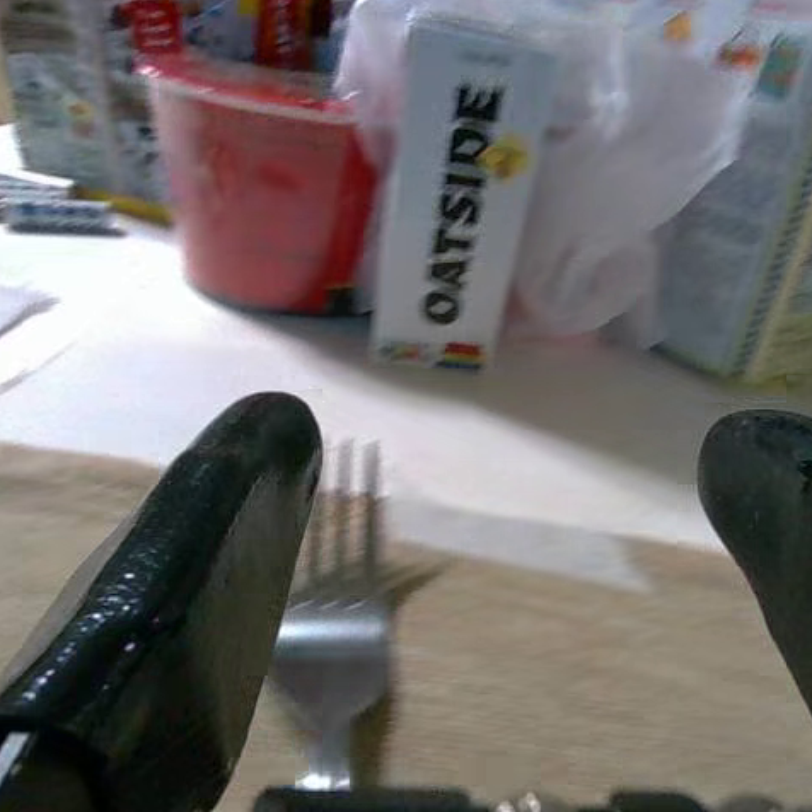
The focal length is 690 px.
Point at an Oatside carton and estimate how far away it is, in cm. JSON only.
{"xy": [480, 86], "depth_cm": 20.9}
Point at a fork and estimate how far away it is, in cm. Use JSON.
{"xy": [331, 650], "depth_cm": 13.9}
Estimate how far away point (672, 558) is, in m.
0.19
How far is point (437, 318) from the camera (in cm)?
25.1
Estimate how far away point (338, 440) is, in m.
0.21
